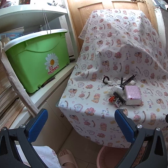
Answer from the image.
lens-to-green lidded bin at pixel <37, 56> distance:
12 inches
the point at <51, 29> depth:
21 inches
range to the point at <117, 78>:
14 inches
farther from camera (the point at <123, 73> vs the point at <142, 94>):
the point at <123, 73>
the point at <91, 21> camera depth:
16 inches
